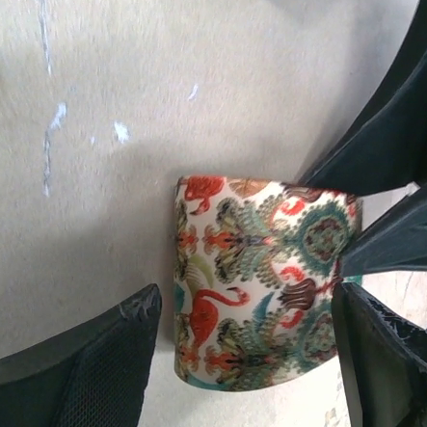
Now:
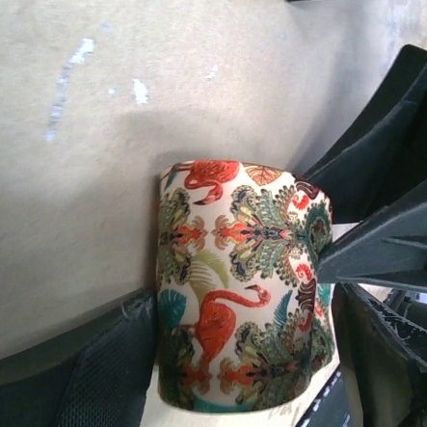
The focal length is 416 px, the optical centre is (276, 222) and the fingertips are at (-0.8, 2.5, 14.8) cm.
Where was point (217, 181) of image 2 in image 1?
[205, 195]
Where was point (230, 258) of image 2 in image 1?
[215, 263]
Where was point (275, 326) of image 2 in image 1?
[253, 323]
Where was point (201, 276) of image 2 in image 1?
[194, 276]
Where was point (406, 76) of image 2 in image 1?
[426, 31]
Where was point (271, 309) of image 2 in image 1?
[250, 308]
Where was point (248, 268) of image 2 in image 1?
[229, 272]
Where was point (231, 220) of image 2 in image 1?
[217, 229]
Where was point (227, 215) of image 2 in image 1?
[213, 225]
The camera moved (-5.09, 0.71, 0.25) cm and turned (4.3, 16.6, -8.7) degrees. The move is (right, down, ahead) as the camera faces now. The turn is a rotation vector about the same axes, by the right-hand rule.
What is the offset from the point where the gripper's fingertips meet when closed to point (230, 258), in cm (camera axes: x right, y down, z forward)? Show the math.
Same point in image 1: (215, 263)
Lens distortion: small
With the camera's turn undone = (215, 263) rotated by (-4.3, -16.6, 8.7) degrees = (73, 280)
Parallax in x = 73 - 230 = -157 px
Pixels from centre = 73 - 276 = -203 px
Depth = (focal length × move right - pixels from centre × move ahead) / parallax = (416 × (-5.09) - (-203) × 0.25) / (-157) = (-2117.44 - (-50.75)) / (-157) = -2066.69 / (-157) = 13.2 cm
Right of the camera = (x - centre x) × depth / focal length = (230 - 276) × 13.2 / 416 = -1.5 cm
Down from the camera = (y - centre y) × depth / focal length = (258 - 222) × 13.2 / 416 = 1.1 cm
Offset = (right, down, depth) - fingertips = (-1.5, 1.1, 13.2) - (-0.8, 2.5, 14.8) = (-0.7, -1.4, -1.6) cm
Would closing now pinch that exact spot? no
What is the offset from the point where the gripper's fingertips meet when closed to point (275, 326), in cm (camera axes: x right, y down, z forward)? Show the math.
Same point in image 1: (253, 323)
Lens distortion: small
With the camera's turn undone = (253, 323) rotated by (-4.3, -16.6, 8.7) degrees = (105, 350)
Parallax in x = 105 - 275 = -170 px
Pixels from centre = 105 - 276 = -171 px
Depth = (focal length × move right - pixels from centre × move ahead) / parallax = (416 × (-5.09) - (-171) × 0.25) / (-170) = (-2117.44 - (-42.75)) / (-170) = -2074.69 / (-170) = 12.2 cm
Right of the camera = (x - centre x) × depth / focal length = (275 - 276) × 12.2 / 416 = 0.0 cm
Down from the camera = (y - centre y) × depth / focal length = (326 - 222) × 12.2 / 416 = 3.0 cm
Offset = (right, down, depth) - fingertips = (0.0, 3.0, 12.2) - (-0.8, 2.5, 14.8) = (0.8, 0.5, -2.6) cm
Would closing now pinch that exact spot? maybe
